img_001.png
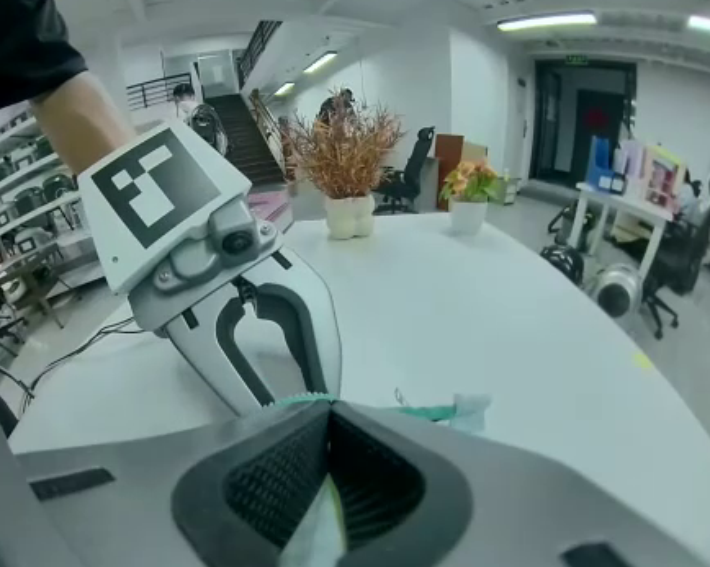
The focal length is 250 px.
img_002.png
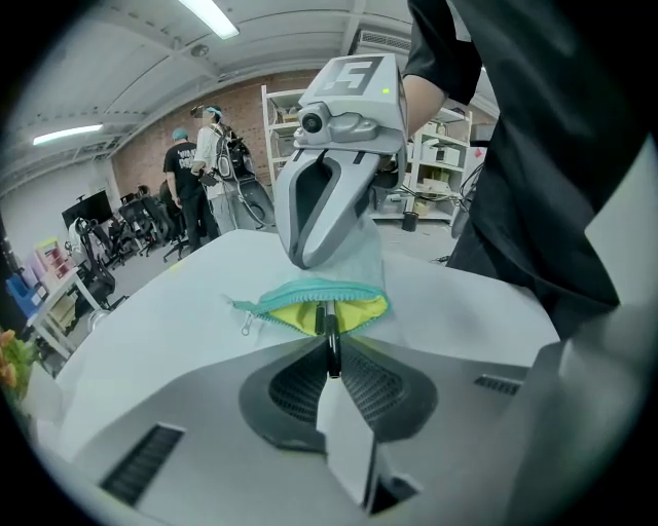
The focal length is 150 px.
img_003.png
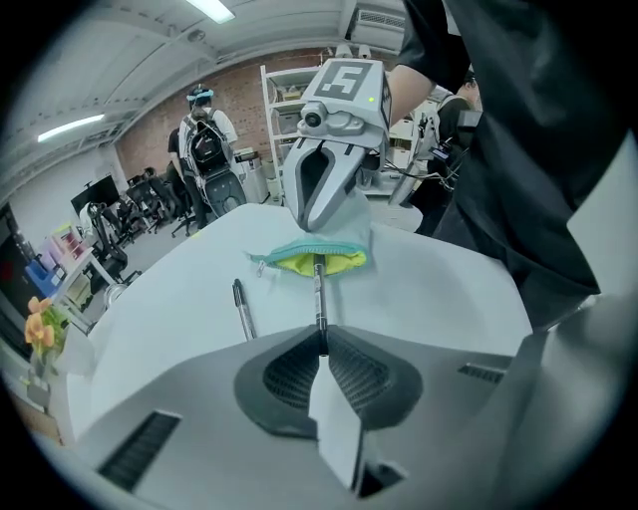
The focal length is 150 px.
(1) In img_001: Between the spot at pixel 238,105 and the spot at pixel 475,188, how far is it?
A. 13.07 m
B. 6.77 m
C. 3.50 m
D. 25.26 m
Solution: B.
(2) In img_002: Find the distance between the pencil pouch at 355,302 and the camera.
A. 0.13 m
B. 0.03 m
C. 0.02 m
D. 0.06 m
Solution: A.
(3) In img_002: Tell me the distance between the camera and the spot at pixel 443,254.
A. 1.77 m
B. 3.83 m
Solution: A.
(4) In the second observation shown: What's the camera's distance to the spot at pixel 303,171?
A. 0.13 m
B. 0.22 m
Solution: A.
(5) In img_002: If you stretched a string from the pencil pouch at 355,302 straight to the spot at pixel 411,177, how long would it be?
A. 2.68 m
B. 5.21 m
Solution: A.
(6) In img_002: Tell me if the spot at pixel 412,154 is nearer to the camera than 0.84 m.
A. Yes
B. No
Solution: B.
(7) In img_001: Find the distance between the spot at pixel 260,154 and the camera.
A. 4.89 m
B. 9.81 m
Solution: A.
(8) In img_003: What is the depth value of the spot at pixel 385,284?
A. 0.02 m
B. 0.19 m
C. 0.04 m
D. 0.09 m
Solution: B.
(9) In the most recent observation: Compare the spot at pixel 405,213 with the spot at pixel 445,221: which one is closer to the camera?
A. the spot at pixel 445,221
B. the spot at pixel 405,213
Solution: A.
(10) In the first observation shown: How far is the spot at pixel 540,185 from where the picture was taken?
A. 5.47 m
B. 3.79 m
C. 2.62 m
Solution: B.
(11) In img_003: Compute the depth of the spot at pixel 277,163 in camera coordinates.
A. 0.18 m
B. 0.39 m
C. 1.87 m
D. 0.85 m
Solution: C.
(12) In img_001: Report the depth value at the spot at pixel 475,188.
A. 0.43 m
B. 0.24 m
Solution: A.
